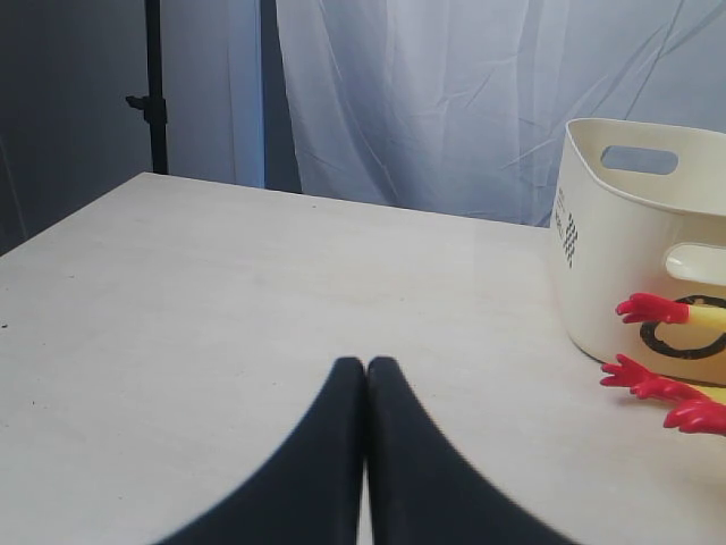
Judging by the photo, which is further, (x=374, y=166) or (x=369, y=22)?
(x=374, y=166)

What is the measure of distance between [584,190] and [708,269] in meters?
0.101

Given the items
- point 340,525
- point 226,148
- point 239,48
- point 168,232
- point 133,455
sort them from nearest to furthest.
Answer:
point 340,525, point 133,455, point 168,232, point 239,48, point 226,148

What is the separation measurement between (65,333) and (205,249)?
0.166 meters

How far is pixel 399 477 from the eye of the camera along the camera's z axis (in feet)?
0.241

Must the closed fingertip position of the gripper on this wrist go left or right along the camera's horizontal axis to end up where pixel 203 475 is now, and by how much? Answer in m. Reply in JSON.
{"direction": "left", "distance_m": 0.096}

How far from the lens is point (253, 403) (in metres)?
0.390

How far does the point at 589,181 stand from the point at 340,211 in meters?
0.327

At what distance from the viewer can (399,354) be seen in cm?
44.8

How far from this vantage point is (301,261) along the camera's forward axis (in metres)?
0.569

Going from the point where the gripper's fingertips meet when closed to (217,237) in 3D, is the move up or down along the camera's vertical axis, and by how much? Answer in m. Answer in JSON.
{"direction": "up", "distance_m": 0.042}

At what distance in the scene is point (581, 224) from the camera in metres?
0.441

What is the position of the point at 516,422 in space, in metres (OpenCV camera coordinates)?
(0.108, 0.122, 0.391)

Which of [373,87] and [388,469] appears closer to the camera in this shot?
[388,469]

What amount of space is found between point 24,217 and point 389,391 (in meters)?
1.449

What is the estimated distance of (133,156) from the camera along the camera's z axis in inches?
44.89

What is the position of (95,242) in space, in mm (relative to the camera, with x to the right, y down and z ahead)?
(-273, -5, 577)

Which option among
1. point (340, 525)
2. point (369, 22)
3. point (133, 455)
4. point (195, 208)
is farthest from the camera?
point (369, 22)

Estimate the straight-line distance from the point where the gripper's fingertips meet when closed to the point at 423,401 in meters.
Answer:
0.298

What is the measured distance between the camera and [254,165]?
3.684 feet

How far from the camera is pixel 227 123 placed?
3.696 feet

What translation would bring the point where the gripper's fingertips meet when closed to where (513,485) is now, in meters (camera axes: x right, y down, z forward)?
(0.091, 0.114, 0.226)

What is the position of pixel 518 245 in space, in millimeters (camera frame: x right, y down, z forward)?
(178, -2, 635)

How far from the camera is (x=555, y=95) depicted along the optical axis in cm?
75.3

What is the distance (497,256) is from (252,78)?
0.636 meters

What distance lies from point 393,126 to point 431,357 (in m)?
0.507
